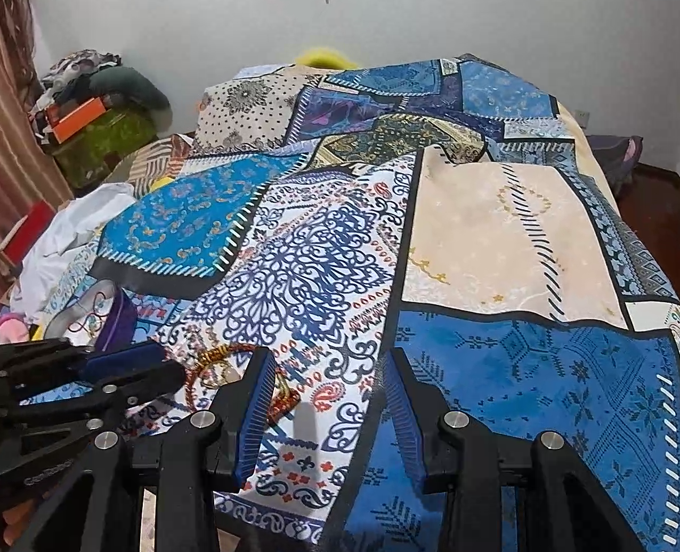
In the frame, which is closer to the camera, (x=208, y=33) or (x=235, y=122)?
(x=235, y=122)

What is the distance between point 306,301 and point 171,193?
0.981 ft

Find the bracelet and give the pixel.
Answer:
[224, 366]

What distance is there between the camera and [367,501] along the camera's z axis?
10.1 cm

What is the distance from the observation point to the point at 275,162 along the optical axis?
45.0 centimetres

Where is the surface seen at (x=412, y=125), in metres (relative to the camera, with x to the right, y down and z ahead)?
(0.109, -0.221, 0.444)

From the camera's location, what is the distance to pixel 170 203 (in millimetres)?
368

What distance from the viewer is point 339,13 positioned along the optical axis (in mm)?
1058

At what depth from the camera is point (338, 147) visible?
438 millimetres

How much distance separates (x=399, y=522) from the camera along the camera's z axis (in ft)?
0.298

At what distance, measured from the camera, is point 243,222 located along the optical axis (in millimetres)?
315

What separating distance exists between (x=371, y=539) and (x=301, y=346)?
0.106m

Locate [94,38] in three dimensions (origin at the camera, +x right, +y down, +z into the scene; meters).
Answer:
(-1.368, -1.359, 1.085)

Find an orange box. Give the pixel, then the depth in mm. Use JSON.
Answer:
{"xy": [79, 118], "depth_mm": 1036}

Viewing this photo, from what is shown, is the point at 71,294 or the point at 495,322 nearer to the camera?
the point at 495,322

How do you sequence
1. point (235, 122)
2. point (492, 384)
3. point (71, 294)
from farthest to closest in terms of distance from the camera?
point (235, 122), point (71, 294), point (492, 384)

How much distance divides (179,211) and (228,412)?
0.340 m

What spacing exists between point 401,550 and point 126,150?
1.836 m

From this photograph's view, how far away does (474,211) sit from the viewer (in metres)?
0.256
